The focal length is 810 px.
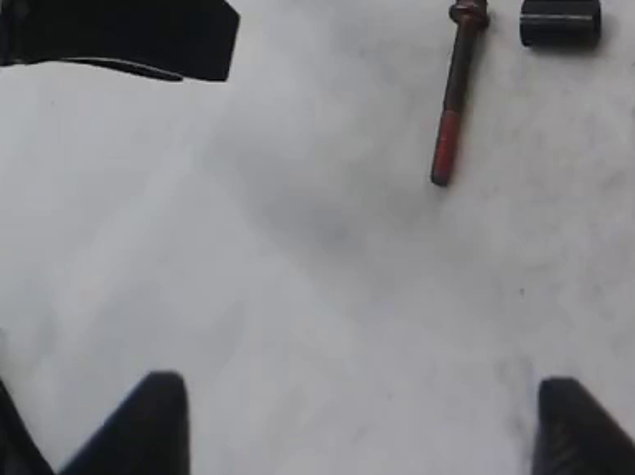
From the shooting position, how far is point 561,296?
0.304m

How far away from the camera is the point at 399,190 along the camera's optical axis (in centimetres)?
34.7

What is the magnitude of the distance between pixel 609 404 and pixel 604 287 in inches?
1.64

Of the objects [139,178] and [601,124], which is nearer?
[601,124]

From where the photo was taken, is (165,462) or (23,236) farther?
(23,236)

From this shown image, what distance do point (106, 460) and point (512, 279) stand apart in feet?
0.787

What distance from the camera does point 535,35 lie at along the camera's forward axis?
324 millimetres

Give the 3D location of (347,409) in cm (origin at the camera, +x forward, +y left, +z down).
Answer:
(33.9, -1.2, 7.1)

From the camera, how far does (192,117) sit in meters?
0.420

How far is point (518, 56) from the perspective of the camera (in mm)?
333

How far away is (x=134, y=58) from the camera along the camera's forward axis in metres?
0.264

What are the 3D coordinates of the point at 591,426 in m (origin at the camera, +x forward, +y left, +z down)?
(0.103, -0.035, 0.024)

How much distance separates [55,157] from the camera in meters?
0.466

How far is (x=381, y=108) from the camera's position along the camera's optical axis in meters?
0.361

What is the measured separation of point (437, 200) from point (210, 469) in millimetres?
153

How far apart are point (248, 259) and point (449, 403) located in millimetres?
118

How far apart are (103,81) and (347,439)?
0.247 meters

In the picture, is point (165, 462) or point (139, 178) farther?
point (139, 178)

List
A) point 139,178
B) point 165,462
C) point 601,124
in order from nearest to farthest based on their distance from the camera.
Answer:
point 165,462, point 601,124, point 139,178

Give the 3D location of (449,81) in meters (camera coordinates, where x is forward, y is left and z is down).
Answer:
(0.340, -0.056, -0.066)

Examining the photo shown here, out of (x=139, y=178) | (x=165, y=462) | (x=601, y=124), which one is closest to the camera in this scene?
(x=165, y=462)

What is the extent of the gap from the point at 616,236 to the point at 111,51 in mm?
189

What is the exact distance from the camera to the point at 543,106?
0.322 metres
